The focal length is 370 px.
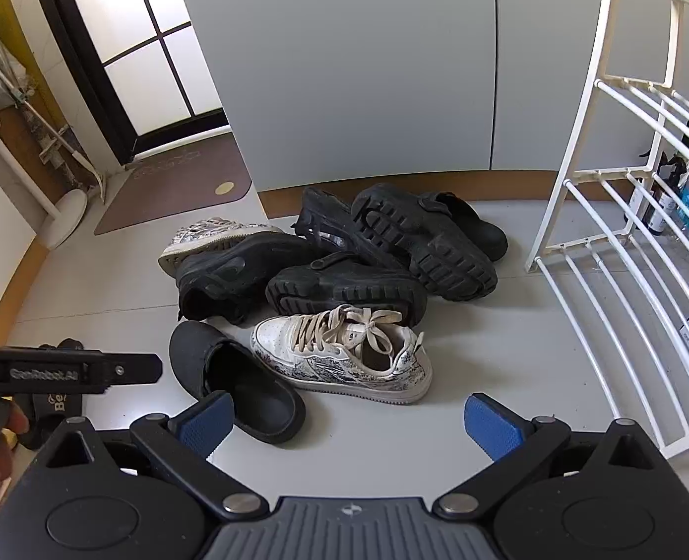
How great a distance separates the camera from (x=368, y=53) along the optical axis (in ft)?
1.72

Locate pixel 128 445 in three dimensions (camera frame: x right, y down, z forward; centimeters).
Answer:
(-5.4, 4.0, 7.4)

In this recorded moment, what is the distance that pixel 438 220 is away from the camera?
1.785 feet

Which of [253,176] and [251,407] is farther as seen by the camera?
[253,176]

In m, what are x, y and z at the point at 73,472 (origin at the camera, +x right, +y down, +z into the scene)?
(-0.057, 0.038, 0.053)

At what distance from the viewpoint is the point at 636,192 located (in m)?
0.61

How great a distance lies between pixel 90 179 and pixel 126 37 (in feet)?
1.96

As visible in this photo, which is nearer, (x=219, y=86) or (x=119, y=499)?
(x=119, y=499)

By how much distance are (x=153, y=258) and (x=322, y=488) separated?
0.70m

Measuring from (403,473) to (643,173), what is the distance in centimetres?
63.9

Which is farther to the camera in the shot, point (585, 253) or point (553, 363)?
point (585, 253)

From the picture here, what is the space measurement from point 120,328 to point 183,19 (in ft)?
3.05

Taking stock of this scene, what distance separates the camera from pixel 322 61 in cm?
53.5

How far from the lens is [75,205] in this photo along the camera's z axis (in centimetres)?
110.8

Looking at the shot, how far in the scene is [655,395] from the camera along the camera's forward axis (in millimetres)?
428

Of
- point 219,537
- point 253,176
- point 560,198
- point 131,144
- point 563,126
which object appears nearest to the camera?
point 219,537

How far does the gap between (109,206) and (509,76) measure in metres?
1.25

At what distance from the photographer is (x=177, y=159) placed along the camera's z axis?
1176 millimetres

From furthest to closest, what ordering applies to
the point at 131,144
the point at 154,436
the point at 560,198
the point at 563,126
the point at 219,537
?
the point at 131,144, the point at 563,126, the point at 560,198, the point at 154,436, the point at 219,537

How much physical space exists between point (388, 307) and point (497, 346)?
0.19 meters

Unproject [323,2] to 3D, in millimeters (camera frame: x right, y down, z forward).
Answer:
(-35, -430, 451)

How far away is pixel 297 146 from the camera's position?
676 mm

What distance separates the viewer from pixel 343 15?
18.45 inches
